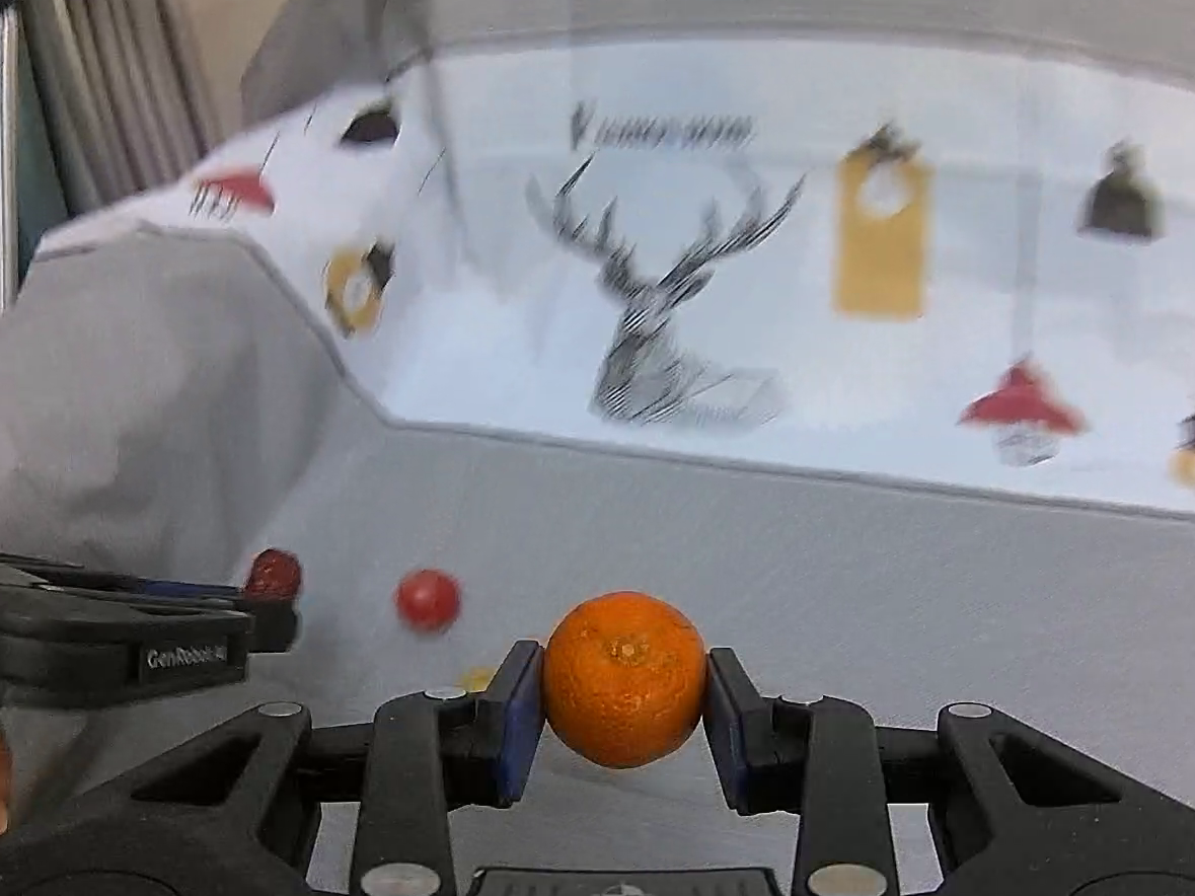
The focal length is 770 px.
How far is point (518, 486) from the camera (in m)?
0.441
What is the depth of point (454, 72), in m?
0.500
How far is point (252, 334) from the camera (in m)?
0.402
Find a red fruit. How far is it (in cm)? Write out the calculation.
Position in the image: (427, 600)
Edges: (395, 601), (460, 601)
Size in the image = 460 - 395 = 65 px
Actual size: about 3.2 cm
Distance = focal length * actual size / size in the image = 770 * 3.2 / 65 = 37.9 cm
